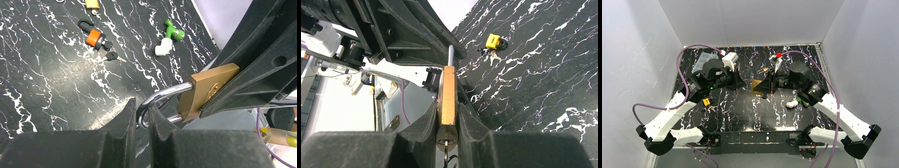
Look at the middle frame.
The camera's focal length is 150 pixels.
In terms of distance to the camera, between the brass padlock at (x=448, y=87) and the spot at (x=427, y=34) the larger belongs to the spot at (x=427, y=34).
In terms of distance to the camera, between the spot at (x=383, y=141) and the spot at (x=579, y=23) the larger belongs to the spot at (x=579, y=23).
In terms of distance to the camera, between the spot at (x=341, y=115) and the spot at (x=389, y=107) the larger belongs to the spot at (x=341, y=115).
The spot at (x=405, y=33) has a depth from the camera of 15.9 centimetres.
The spot at (x=444, y=53) lies at roughly 16.0 centimetres from the camera.
